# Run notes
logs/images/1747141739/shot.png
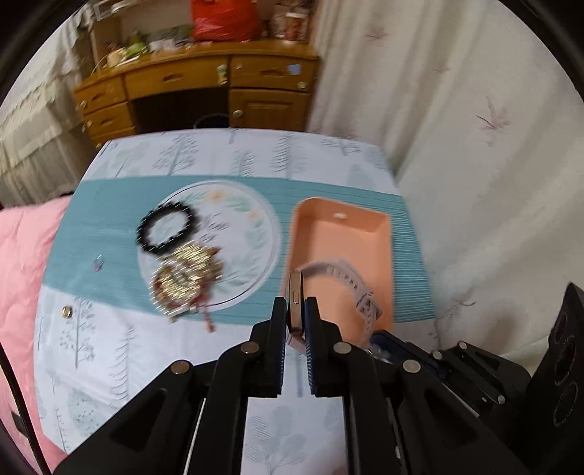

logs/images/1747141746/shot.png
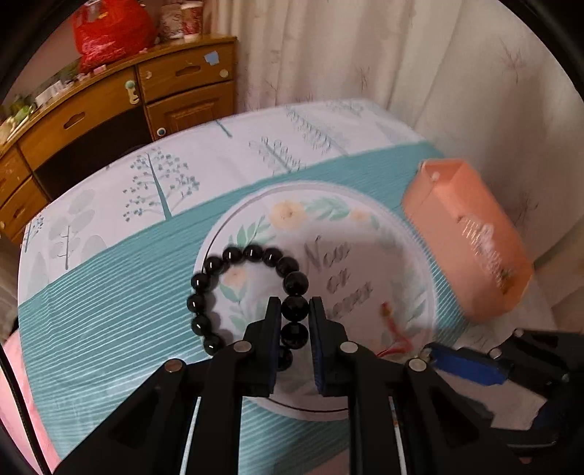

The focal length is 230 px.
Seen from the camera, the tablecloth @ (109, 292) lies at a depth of 137 millimeters.
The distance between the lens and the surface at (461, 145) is 275 millimeters.
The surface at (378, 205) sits 216 millimeters from the camera.
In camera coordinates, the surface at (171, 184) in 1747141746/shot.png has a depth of 198 millimeters.
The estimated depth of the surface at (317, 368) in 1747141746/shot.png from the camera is 79 millimeters.
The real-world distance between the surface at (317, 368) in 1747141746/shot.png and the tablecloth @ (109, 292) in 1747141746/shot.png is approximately 170 millimeters.
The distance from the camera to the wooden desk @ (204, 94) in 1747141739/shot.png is 854 millimeters.
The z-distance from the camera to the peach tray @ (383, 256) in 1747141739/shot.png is 286 millimeters.
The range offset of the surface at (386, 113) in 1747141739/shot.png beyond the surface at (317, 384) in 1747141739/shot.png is 375 millimeters.
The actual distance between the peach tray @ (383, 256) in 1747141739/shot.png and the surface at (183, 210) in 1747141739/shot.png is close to 289 millimeters.
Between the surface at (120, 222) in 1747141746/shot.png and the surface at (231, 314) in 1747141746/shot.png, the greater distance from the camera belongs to the surface at (120, 222) in 1747141746/shot.png.
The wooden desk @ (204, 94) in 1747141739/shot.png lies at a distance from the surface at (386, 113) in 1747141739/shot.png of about 881 millimeters.
